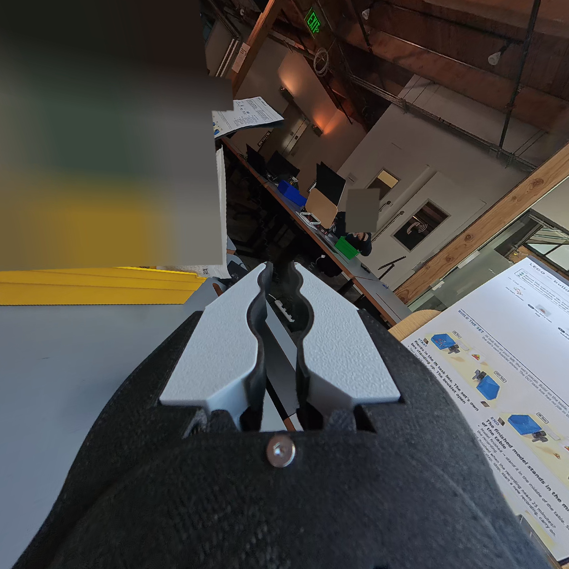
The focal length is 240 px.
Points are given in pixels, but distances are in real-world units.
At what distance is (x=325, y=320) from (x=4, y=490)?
1.141 ft

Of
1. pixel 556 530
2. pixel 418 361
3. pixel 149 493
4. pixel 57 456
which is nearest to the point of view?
pixel 149 493

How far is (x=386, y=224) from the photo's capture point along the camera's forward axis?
4.516 metres

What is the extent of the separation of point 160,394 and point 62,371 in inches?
14.11

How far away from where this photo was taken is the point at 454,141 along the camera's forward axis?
3.925 m

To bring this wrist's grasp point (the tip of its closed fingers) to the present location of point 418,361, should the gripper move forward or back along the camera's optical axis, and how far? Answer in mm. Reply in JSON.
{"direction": "back", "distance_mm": 79}

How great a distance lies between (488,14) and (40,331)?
3999 millimetres

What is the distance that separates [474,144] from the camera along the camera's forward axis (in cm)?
376.1

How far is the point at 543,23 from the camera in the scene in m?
2.026

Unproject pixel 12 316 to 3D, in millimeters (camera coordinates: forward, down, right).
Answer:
(316, 42, -360)

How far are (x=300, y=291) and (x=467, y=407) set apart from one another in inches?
15.52

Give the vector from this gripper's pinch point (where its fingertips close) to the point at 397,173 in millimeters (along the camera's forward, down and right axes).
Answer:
(4307, -2060, 2108)

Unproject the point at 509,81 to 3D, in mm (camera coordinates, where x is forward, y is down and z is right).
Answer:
(3050, -2599, 2876)

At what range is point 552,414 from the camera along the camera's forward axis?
0.311 m

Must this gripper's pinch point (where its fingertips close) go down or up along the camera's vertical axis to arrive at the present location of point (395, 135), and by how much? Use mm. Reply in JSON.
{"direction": "up", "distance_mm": 2790}

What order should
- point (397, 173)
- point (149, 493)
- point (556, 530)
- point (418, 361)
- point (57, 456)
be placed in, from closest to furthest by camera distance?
point (149, 493)
point (418, 361)
point (57, 456)
point (556, 530)
point (397, 173)

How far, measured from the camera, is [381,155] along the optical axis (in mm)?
4644

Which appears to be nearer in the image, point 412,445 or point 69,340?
point 412,445

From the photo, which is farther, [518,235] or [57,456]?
[518,235]

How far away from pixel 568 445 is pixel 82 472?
0.494 meters

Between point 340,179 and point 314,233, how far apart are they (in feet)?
1.436

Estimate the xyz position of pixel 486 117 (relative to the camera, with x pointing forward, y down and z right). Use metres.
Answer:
(3.626, -2.541, 3.072)

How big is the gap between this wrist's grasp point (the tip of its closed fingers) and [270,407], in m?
0.406

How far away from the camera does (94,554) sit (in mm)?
38

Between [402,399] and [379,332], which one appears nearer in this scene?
[402,399]

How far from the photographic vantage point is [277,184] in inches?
104.82

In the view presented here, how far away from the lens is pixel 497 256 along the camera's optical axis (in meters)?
3.283
